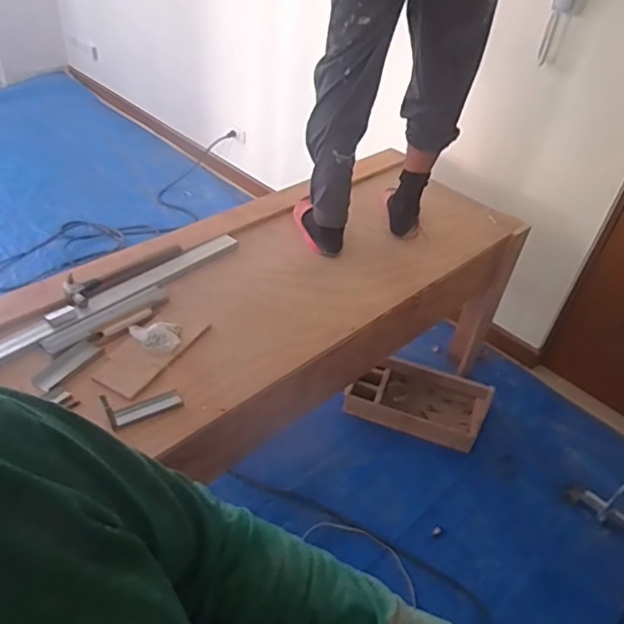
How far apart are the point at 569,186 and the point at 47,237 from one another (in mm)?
2206

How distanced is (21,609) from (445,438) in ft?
5.963

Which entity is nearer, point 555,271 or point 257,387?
point 257,387

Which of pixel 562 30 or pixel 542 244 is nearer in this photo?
pixel 562 30

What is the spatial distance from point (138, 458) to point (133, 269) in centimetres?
107.0

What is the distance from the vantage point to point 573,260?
6.230ft

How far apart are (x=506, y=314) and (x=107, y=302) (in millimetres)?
1452

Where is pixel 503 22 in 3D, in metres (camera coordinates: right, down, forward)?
(0.596, -0.901, 1.674)

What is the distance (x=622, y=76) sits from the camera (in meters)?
1.555

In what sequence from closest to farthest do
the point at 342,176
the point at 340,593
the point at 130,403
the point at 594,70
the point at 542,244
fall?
the point at 340,593
the point at 130,403
the point at 342,176
the point at 594,70
the point at 542,244

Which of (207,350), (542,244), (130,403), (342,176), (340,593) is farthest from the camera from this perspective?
(542,244)

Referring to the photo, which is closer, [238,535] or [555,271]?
[238,535]

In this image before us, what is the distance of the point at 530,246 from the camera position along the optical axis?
1.916m

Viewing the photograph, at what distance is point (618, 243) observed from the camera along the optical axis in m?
1.794

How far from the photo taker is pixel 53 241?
247.7cm

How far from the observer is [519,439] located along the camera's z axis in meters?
1.851

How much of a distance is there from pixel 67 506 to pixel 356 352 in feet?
3.665

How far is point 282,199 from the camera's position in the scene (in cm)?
163.5

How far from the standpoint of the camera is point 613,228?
5.868 feet

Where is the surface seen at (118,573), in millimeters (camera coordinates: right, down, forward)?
(-94, 127, 261)

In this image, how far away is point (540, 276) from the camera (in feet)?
6.380

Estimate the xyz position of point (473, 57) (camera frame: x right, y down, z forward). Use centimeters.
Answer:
(39.9, -62.9, 132.9)

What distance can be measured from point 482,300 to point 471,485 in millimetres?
622
